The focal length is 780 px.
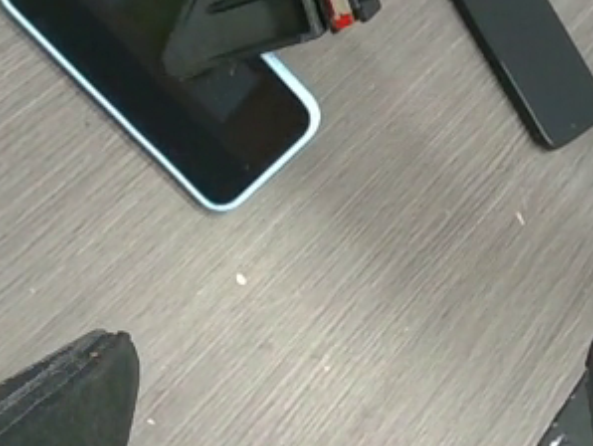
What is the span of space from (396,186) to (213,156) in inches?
4.36

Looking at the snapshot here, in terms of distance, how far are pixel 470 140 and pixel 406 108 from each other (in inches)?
1.83

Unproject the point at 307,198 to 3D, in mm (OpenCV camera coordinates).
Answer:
(7, -13, 418)

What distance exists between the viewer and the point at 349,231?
0.42m

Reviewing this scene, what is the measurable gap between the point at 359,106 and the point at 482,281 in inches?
4.89

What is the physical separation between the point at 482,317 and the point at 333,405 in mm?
109

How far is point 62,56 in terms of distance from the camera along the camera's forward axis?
1.246ft

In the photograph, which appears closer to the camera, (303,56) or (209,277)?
(209,277)

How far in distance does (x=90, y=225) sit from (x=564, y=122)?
0.30 metres

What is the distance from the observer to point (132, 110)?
1.255ft

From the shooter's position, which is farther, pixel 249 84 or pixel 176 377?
pixel 249 84

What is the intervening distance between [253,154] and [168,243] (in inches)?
2.44

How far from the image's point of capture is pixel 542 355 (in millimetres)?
456

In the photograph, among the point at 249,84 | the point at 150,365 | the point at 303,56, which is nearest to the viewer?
the point at 150,365

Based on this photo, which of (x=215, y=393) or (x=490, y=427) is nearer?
(x=215, y=393)

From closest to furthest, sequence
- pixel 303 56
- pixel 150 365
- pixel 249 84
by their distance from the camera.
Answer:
pixel 150 365 → pixel 249 84 → pixel 303 56

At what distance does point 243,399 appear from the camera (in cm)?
37.8

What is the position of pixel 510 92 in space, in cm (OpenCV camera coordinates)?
(13.6, -8.3, 48.8)

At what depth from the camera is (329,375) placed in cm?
39.8

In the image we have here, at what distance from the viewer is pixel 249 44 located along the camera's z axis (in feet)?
1.14

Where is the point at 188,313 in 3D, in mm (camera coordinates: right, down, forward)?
(-51, 43, 378)

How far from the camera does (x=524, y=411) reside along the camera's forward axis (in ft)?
1.45

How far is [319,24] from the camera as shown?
1.058 feet
